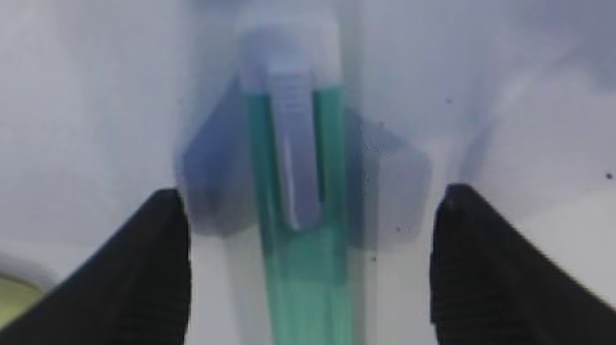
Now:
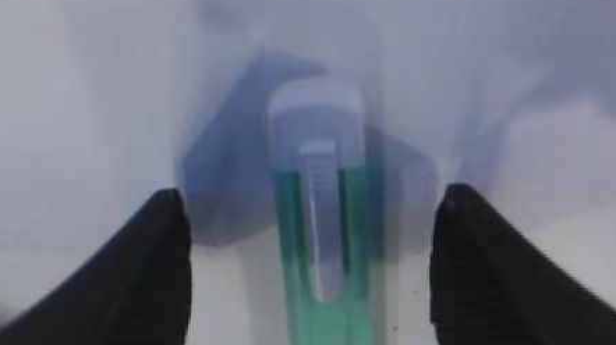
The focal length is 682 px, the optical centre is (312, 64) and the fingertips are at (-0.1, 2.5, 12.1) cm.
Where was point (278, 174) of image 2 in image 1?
[249, 100]
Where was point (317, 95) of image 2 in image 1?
[288, 11]
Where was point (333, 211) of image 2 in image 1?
[307, 137]
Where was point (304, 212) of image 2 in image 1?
[277, 141]
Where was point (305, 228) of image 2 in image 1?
[279, 160]
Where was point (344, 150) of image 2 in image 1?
[319, 71]
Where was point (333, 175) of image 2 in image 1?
[307, 97]
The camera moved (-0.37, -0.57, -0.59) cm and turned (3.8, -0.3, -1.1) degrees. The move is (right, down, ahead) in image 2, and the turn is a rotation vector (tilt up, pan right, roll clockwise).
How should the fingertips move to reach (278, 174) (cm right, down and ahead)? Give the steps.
Same point in image 1: (249, 100)
Lens distortion: small
Corrected for the turn = (249, 100) rotated by (-3.8, 0.3, 1.1) degrees = (251, 144)
Disparity in y = 144 - 174 = -30 px
Pixels from centre = 144 - 64 = 80 px
Depth = (focal length * move down - pixels from centre * move ahead) / disparity = (682 * (-0.57) - 80 * (-0.59)) / (-30) = (-388.74 - (-47.2)) / (-30) = -341.54 / (-30) = 11.4 cm
Right of the camera = (x - centre x) * depth / focal length = (278 - 312) * 11.4 / 682 = -0.6 cm
Down from the camera = (y - centre y) * depth / focal length = (174 - 64) * 11.4 / 682 = 1.8 cm
Offset = (right, down, depth) - fingertips = (-0.6, 1.8, 11.4) - (-0.1, 2.5, 12.1) = (-0.5, -0.7, -0.7) cm
Between the fingers? yes
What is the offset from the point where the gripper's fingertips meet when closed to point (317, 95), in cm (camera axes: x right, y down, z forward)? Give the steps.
Same point in image 1: (288, 11)
Lens distortion: small
Corrected for the turn = (288, 11) rotated by (-3.8, 0.3, 1.1) degrees = (292, 56)
Disparity in y = 56 - 95 = -39 px
Pixels from centre = 56 - 64 = -8 px
Depth = (focal length * move down - pixels from centre * move ahead) / disparity = (682 * (-0.57) - (-8) * (-0.59)) / (-39) = (-388.74 - 4.72) / (-39) = -393.46 / (-39) = 10.1 cm
Right of the camera = (x - centre x) * depth / focal length = (317 - 312) * 10.1 / 682 = 0.1 cm
Down from the camera = (y - centre y) * depth / focal length = (95 - 64) * 10.1 / 682 = 0.5 cm
Offset = (right, down, depth) - fingertips = (0.1, 0.5, 10.1) - (-0.1, 2.5, 12.1) = (0.2, -2.0, -2.0) cm
Between the fingers? no
